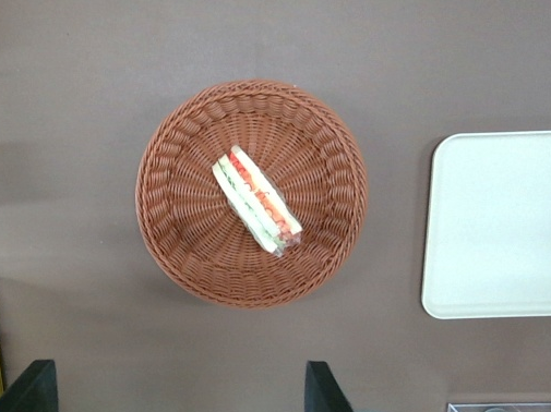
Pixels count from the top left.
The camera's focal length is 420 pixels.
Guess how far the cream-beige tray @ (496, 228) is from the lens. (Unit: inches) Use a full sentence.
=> The z-distance from the camera to the cream-beige tray @ (496, 228) is 23.3 in.
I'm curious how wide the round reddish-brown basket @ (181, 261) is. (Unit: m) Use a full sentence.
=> The width across the round reddish-brown basket @ (181, 261) works out to 0.290 m.
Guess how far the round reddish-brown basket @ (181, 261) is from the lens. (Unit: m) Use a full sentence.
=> The round reddish-brown basket @ (181, 261) is at a depth of 0.579 m.
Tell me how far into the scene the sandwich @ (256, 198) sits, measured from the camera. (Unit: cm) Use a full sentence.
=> The sandwich @ (256, 198) has a depth from the camera of 50.2 cm.
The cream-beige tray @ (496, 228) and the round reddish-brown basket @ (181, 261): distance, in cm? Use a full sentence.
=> Measured in 3D, the distance from the cream-beige tray @ (496, 228) to the round reddish-brown basket @ (181, 261) is 44.5 cm.
